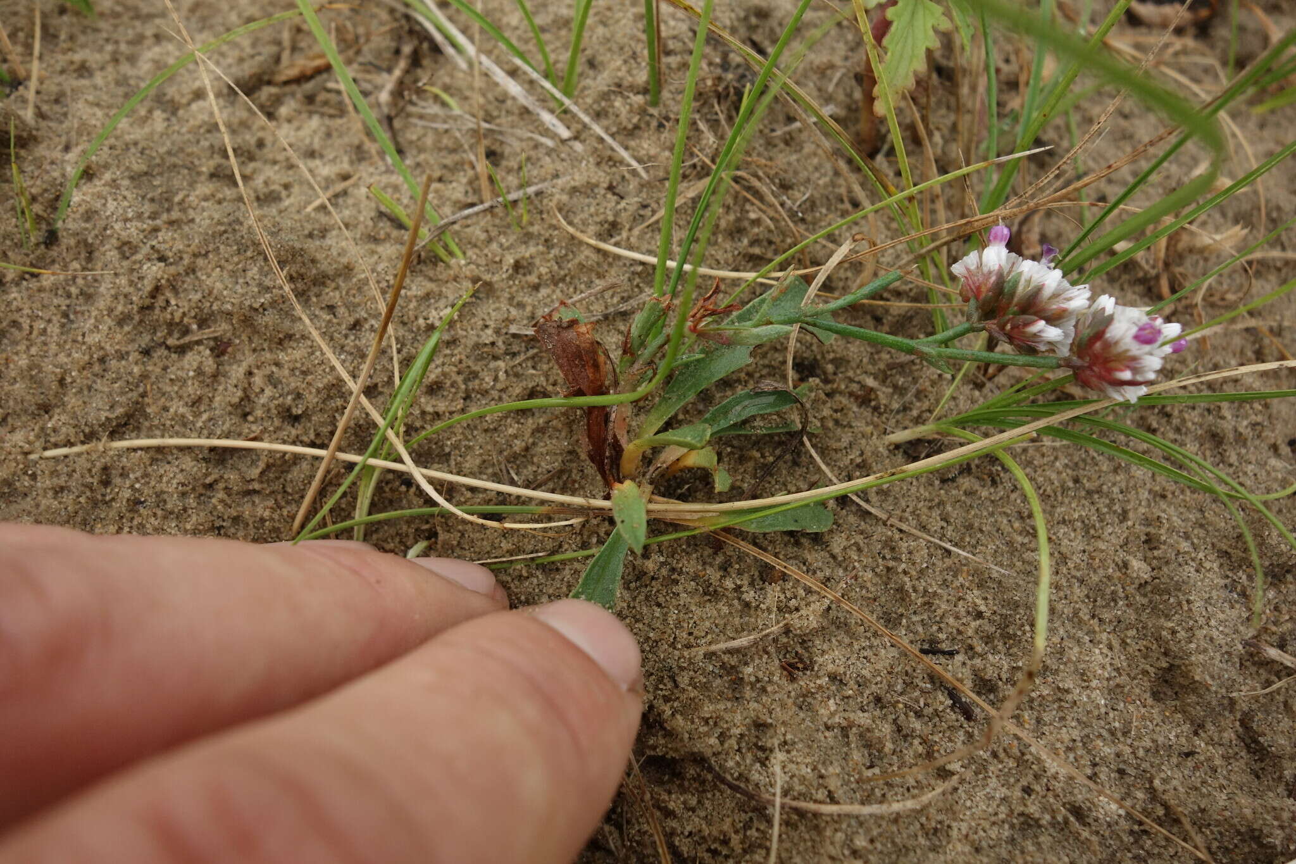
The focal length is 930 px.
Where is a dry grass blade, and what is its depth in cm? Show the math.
Location: (368, 360)
Endpoints: (295, 532), (430, 176)
Size in pixels = sqrt((430 - 295)^2 + (532 - 176)^2) = 381 px
Actual size ≈ 4.4 cm
Distance from the camera = focal length * actual size / size in pixels = 930 * 4.4 / 381 = 10.7 cm
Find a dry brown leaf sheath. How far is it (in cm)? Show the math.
Location: (586, 382)
Endpoints: (564, 320), (617, 480)
Size in pixels = sqrt((617 - 564)^2 + (480 - 320)^2) = 169 px
Actual size ≈ 2.0 cm
Distance from the camera = focal length * actual size / size in pixels = 930 * 2.0 / 169 = 11.0 cm
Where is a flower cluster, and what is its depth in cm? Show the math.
Location: (1064, 319)
Endpoints: (955, 264), (1157, 368)
Size in pixels = sqrt((1157 - 955)^2 + (368 - 264)^2) = 227 px
Actual size ≈ 2.5 cm
Distance from the camera = focal length * actual size / size in pixels = 930 * 2.5 / 227 = 10.2 cm
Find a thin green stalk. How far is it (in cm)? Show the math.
Location: (770, 511)
Endpoints: (486, 565), (1022, 437)
Size in pixels = sqrt((1022 - 486)^2 + (565 - 437)^2) = 551 px
Actual size ≈ 6.5 cm
Distance from the camera = focal length * actual size / size in pixels = 930 * 6.5 / 551 = 11.0 cm
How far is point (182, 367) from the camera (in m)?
0.123
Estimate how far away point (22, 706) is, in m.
0.077
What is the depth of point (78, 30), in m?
0.145
